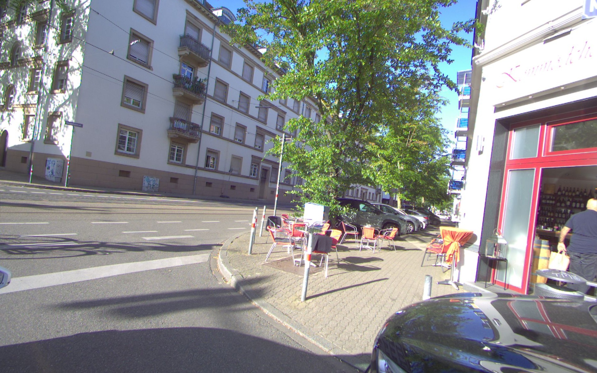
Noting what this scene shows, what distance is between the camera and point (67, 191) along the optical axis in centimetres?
1689

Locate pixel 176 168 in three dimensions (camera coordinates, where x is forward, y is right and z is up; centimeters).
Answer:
(2539, -1020, 210)

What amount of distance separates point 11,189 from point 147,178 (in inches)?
370

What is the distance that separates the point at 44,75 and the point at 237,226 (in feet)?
62.7

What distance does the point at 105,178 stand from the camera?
20409mm

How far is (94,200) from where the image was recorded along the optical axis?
13.7m

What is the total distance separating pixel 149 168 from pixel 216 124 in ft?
26.8

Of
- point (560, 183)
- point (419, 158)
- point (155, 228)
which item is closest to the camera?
point (155, 228)

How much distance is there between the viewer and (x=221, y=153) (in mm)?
29760

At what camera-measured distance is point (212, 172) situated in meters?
29.0

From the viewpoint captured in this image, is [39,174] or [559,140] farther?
[39,174]

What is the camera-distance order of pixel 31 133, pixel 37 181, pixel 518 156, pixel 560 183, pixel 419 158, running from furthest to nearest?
pixel 419 158
pixel 31 133
pixel 37 181
pixel 560 183
pixel 518 156

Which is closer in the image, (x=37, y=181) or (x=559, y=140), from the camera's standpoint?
(x=559, y=140)

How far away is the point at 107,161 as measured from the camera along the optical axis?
20.4m

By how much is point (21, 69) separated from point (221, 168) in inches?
631

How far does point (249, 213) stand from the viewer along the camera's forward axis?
18.3 metres

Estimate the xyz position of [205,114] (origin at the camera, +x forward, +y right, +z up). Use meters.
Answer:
(27.35, -8.46, 6.88)

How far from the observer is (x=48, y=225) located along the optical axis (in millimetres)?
7197

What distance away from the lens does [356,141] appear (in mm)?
11511

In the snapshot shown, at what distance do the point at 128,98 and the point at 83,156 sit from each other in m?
5.19

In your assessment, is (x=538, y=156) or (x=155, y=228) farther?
(x=155, y=228)

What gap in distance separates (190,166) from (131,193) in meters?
6.94

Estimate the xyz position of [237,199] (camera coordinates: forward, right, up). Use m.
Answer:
(31.82, -6.45, -0.46)
